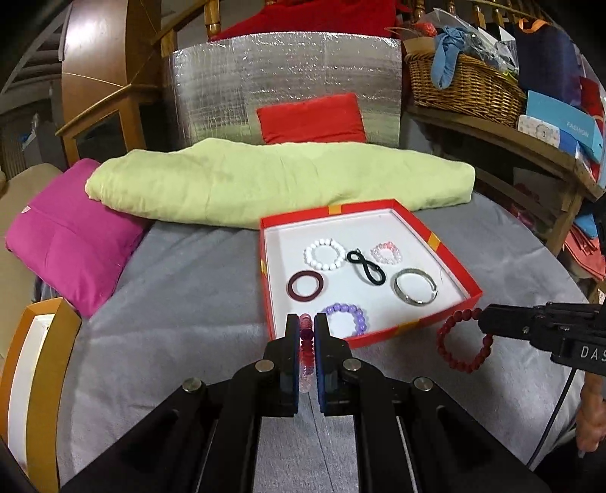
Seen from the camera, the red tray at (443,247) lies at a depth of 30cm.
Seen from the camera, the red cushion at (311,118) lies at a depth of 77cm.
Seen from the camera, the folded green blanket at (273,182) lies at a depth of 41cm.
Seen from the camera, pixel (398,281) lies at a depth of 29cm.
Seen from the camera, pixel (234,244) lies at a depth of 39cm.
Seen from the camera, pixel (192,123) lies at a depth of 78cm.
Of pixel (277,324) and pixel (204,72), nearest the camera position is pixel (277,324).
